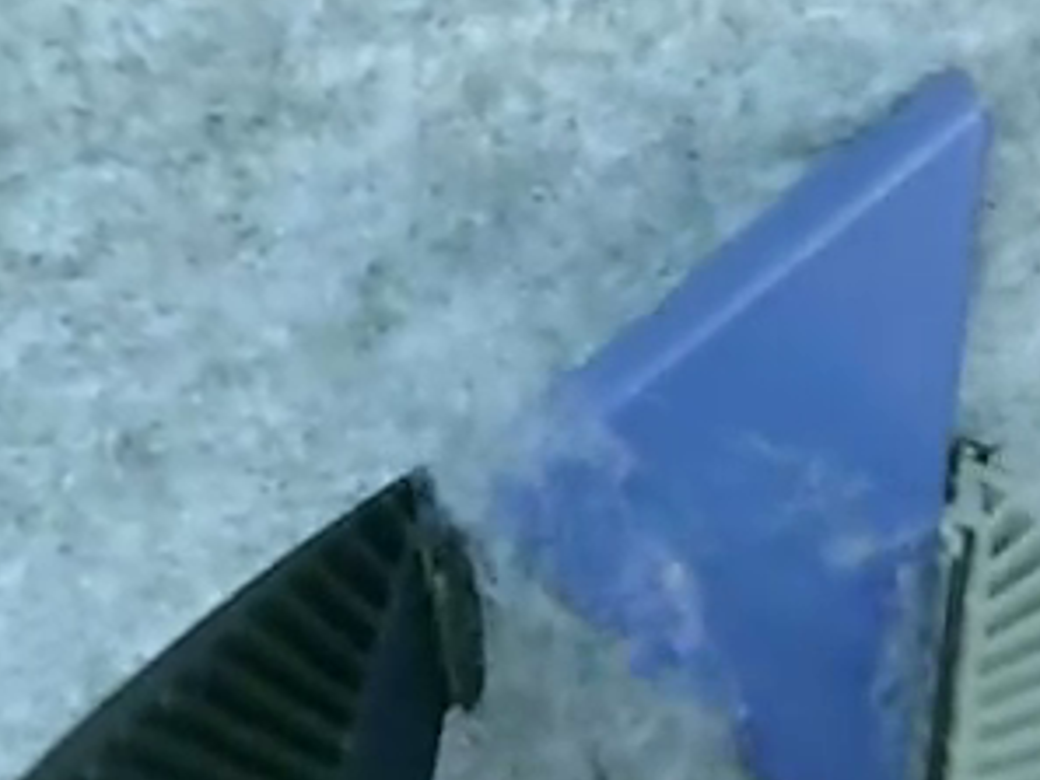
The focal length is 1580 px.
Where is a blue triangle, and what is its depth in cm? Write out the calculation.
Pixel: (730, 487)
Opposite edges: (543, 426), (942, 479)
Span in the image = sqrt((942 - 543)**2 + (479 - 426)**2) = 403 px
Real span ~ 2.9 cm
Depth = focal length * real span / span in the image = 1580 * 2.9 / 403 = 11.4 cm
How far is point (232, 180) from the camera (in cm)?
11.2
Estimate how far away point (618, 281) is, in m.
0.11
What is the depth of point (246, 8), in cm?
10.6
